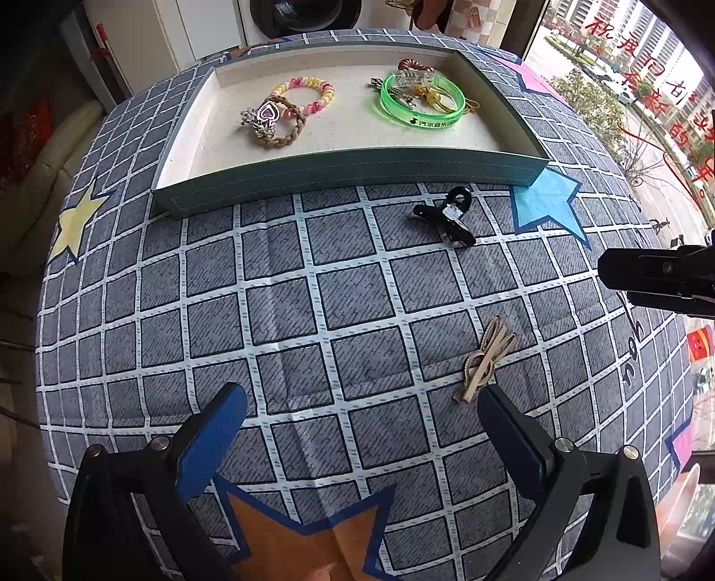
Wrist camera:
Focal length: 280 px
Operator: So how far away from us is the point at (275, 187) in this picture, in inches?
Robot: 6.3 inches
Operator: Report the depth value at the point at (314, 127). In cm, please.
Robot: 18.7 centimetres
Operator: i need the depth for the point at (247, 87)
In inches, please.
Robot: 8.4 inches
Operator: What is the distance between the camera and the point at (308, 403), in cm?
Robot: 13.6 centimetres
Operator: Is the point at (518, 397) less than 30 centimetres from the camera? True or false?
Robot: true
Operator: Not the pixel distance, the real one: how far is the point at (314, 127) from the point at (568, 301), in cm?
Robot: 23.5 centimetres
